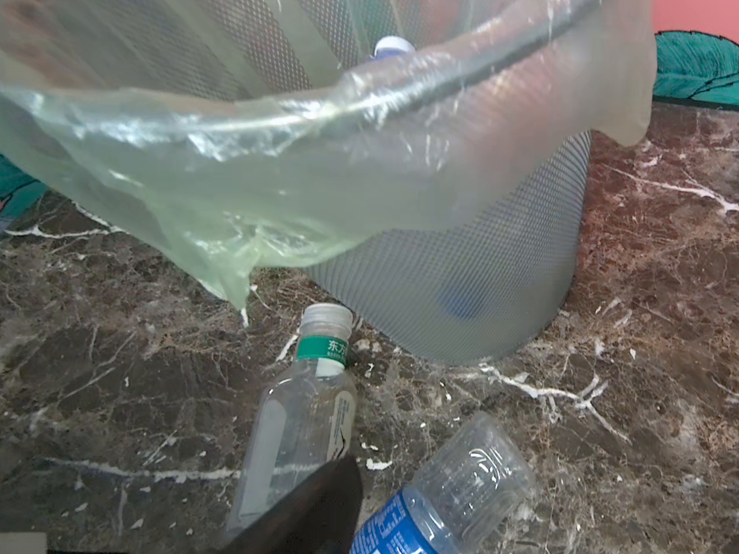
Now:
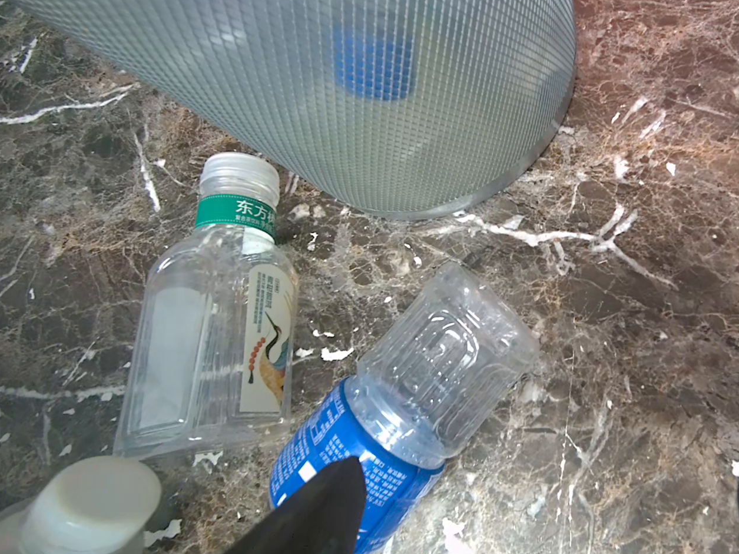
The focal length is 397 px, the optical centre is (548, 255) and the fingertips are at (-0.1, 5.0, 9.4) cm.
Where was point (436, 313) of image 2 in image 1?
[474, 451]
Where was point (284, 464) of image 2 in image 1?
[357, 550]
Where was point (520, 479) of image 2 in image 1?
out of view
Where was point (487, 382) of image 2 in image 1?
[499, 503]
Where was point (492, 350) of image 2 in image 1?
[506, 480]
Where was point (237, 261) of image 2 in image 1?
[327, 389]
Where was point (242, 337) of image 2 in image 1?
[326, 448]
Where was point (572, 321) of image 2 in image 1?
[557, 459]
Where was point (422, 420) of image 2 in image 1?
[455, 527]
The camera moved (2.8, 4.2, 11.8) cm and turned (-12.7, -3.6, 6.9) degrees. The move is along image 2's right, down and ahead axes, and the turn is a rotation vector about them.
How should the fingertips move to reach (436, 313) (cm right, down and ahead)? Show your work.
In image 1: (474, 451)
Lens distortion: small
Corrected for the turn = (474, 451) rotated by (12.7, 3.6, -6.9) degrees = (521, 355)
Parallax in x = 521 - 436 = 85 px
Pixels from centre = 521 - 548 = -27 px
Depth = (focal length × move right - pixels from centre × move ahead) / parallax = (397 × 2.8 - (-27) × 11.8) / 85 = (1111.6 - (-318.6)) / 85 = 1430.2 / 85 = 16.8 cm
Right of the camera ≈ -4.7 cm
Down from the camera ≈ 2.3 cm
Offset = (right, down, depth) - fingertips = (-4.7, 2.3, 16.8) - (-0.1, 5.0, 9.4) = (-4.6, -2.7, 7.4) cm
Would the fingertips close on that exact spot? no
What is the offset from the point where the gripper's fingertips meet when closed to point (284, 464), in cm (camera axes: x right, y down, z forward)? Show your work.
In image 1: (357, 550)
Lens distortion: small
Corrected for the turn = (357, 550) rotated by (12.7, 3.6, -6.9) degrees = (435, 442)
Parallax in x = 435 - 284 = 151 px
Pixels from centre = 435 - 548 = -113 px
Depth = (focal length × move right - pixels from centre × move ahead) / parallax = (397 × 2.8 - (-113) × 11.8) / 151 = (1111.6 - (-1333.4)) / 151 = 2445 / 151 = 16.2 cm
Right of the camera ≈ -10.8 cm
Down from the camera ≈ 8.0 cm
Offset = (right, down, depth) - fingertips = (-10.8, 8.0, 16.2) - (-0.1, 5.0, 9.4) = (-10.7, 3.0, 6.8) cm
Would the fingertips close on that exact spot? no
